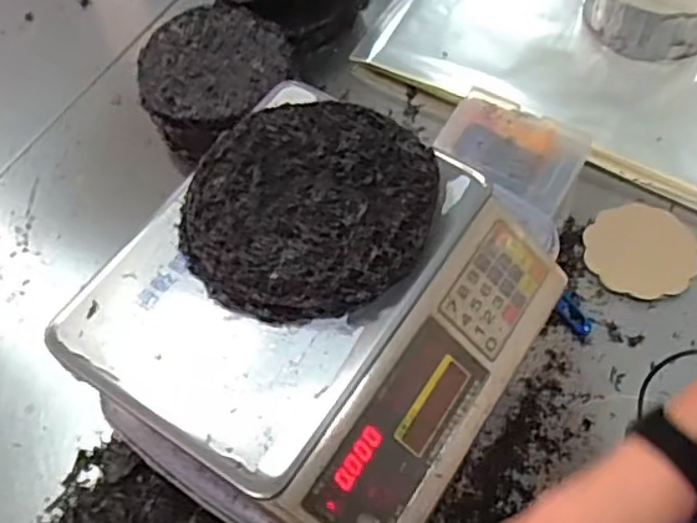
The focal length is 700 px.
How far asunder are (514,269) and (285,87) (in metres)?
0.27

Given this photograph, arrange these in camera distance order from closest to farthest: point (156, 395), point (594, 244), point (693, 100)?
point (156, 395) → point (693, 100) → point (594, 244)

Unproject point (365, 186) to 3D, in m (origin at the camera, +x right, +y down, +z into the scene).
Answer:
(0.016, -0.062, 0.584)

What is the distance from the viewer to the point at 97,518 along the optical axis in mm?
769

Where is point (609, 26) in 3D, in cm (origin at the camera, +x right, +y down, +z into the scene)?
(38.4, -34.3, 100.1)

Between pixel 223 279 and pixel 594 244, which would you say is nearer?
pixel 223 279

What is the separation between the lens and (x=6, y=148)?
1.06 metres

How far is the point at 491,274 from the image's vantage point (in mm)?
618

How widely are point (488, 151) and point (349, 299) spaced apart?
428mm

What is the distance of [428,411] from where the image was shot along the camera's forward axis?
0.58 metres

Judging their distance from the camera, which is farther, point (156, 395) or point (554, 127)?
point (554, 127)

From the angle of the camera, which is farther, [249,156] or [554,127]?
[554,127]

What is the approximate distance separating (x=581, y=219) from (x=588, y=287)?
9.9 cm

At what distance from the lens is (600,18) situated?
1.01 m

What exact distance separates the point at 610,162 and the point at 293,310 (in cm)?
57.3

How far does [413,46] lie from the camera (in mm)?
1024

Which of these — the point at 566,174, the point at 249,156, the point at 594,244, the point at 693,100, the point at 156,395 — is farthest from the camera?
the point at 594,244

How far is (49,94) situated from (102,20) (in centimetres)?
17.2

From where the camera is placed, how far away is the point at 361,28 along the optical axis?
46.08 inches

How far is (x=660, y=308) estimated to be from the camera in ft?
2.73

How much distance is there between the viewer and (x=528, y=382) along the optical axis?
31.64 inches

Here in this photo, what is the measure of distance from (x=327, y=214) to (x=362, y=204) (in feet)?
0.10

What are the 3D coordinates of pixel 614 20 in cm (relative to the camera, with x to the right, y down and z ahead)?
(37.9, -34.2, 97.0)
